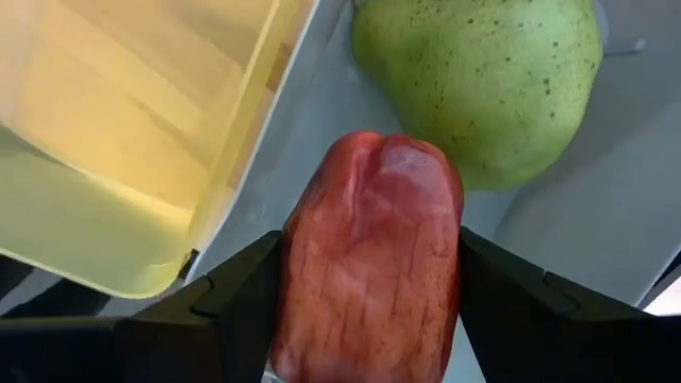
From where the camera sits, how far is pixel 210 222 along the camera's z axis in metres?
0.18

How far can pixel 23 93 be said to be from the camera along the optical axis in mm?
168

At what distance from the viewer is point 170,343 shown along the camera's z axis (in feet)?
0.14

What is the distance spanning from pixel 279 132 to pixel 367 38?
0.186ft

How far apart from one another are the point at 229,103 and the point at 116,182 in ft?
0.24

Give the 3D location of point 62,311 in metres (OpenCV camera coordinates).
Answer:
(-0.148, 0.065, 0.184)

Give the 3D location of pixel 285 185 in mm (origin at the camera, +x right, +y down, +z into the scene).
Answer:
(-27, -2, 178)

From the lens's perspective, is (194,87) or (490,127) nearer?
(490,127)

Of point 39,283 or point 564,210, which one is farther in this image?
point 39,283

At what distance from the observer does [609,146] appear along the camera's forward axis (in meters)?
0.15

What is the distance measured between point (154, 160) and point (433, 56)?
143 mm

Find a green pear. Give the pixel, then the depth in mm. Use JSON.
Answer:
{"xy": [480, 79], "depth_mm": 110}

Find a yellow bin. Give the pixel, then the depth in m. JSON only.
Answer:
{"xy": [138, 138], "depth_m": 0.175}

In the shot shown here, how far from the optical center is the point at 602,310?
5.9 cm

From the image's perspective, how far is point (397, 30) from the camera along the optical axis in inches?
5.15

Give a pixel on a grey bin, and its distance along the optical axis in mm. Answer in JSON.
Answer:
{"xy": [596, 202], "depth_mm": 142}

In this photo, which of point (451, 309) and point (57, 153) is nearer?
point (451, 309)

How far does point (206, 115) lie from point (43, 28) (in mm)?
83

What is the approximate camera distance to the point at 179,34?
16.3cm

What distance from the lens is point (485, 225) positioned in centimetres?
18.8
